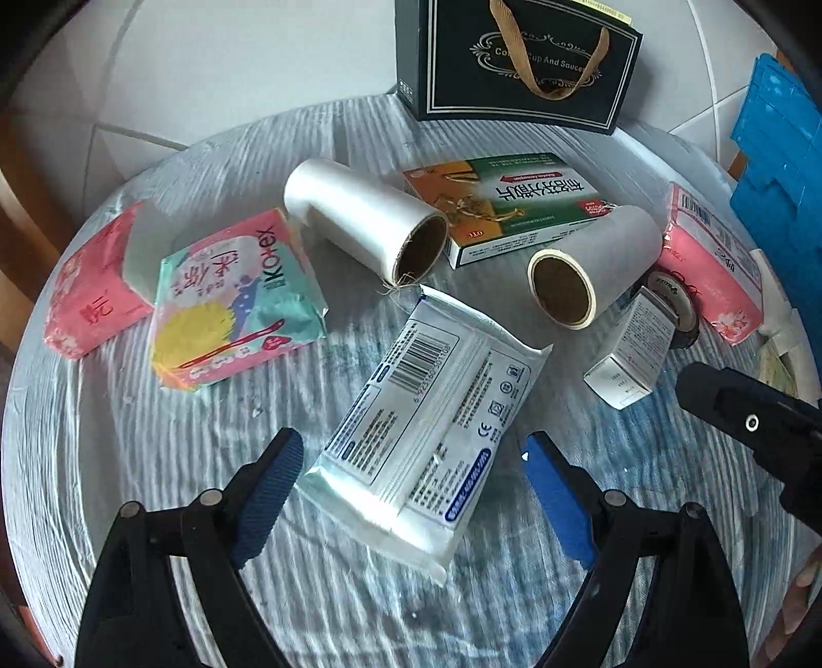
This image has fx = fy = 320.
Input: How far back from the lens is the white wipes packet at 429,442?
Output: The depth is 11.5cm.
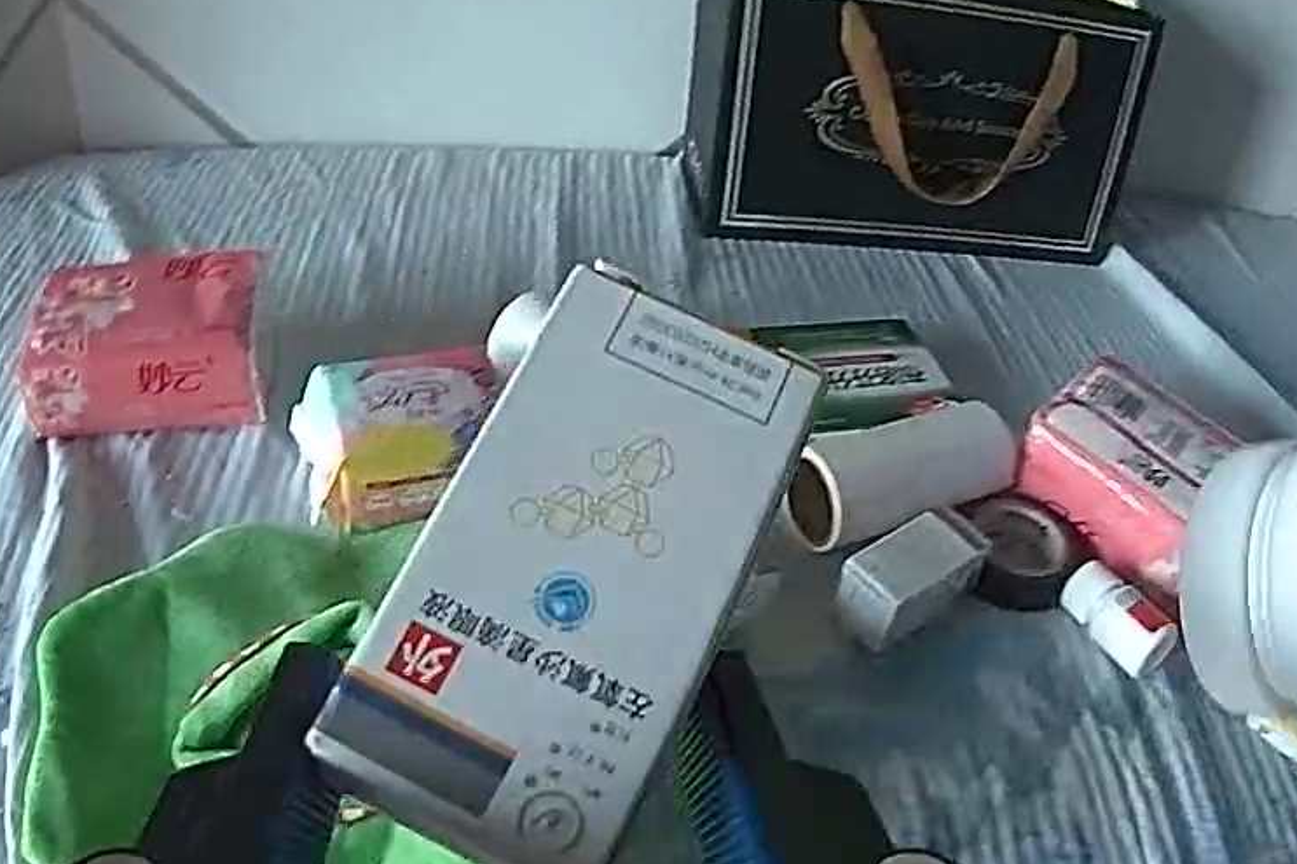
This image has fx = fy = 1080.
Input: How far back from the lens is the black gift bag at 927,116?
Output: The depth is 57.5cm.
